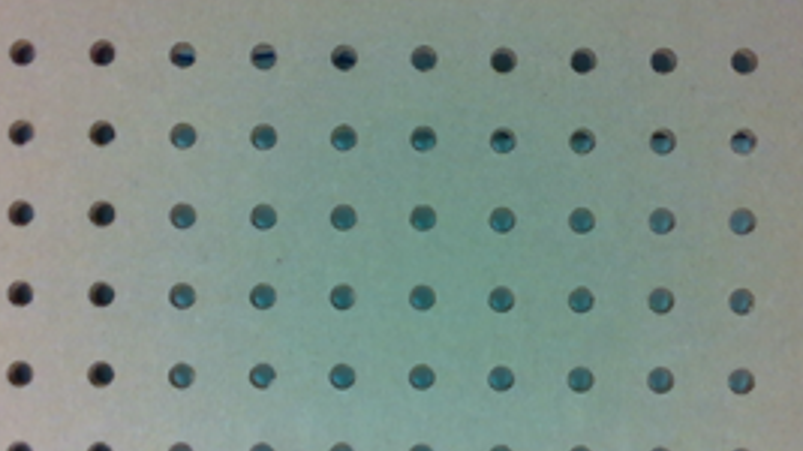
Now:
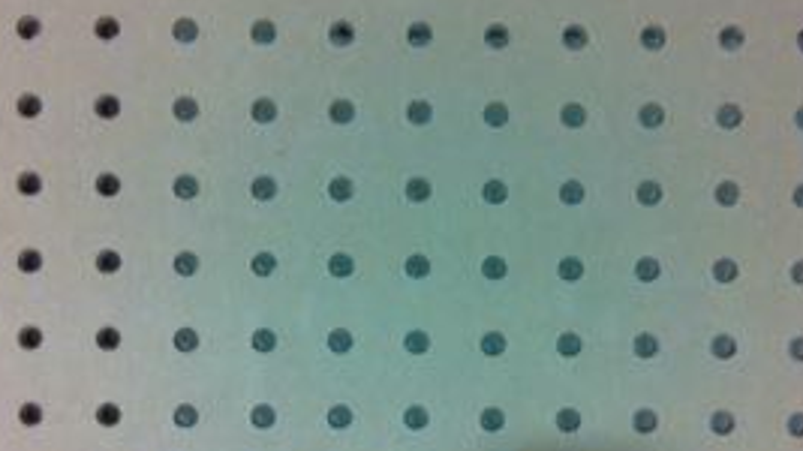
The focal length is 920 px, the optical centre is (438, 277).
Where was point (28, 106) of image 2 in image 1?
[20, 214]
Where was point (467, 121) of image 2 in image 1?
[473, 227]
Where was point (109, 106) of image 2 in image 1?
[104, 214]
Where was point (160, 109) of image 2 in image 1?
[157, 216]
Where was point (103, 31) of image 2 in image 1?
[98, 136]
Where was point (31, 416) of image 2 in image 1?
out of view
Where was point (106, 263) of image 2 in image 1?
[99, 375]
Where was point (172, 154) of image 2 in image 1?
[169, 263]
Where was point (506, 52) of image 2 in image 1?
[512, 156]
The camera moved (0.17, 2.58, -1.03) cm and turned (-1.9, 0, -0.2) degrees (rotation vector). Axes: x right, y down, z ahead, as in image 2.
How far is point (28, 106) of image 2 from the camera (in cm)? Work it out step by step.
In image 1: (20, 214)
Lens distortion: small
Corrected for the turn = (20, 214) rotated by (1.9, 0, 0.2) degrees = (19, 182)
Shift in y = 182 - 106 = 76 px
Pixels from centre = 182 - 277 = -95 px
Depth = (focal length * move down - pixels from centre * move ahead) / shift = (920 * 2.58 - (-95) * (-1.03)) / 76 = (2373.6 - 97.85) / 76 = 2275.75 / 76 = 29.9 cm
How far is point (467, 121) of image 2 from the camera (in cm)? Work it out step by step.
In image 1: (473, 227)
Lens distortion: small
Corrected for the turn = (473, 227) rotated by (1.9, 0, 0.2) degrees = (473, 196)
Shift in y = 196 - 121 = 75 px
Pixels from centre = 196 - 277 = -81 px
Depth = (focal length * move down - pixels from centre * move ahead) / shift = (920 * 2.58 - (-81) * (-1.03)) / 75 = (2373.6 - 83.43) / 75 = 2290.17 / 75 = 30.5 cm
